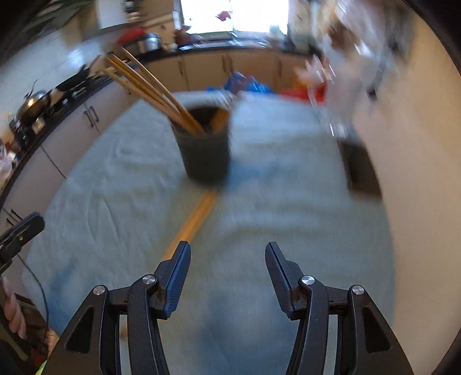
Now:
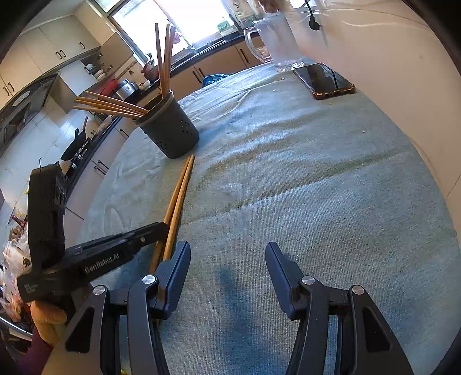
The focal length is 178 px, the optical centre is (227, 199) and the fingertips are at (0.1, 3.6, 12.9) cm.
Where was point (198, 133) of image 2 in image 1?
[229, 161]
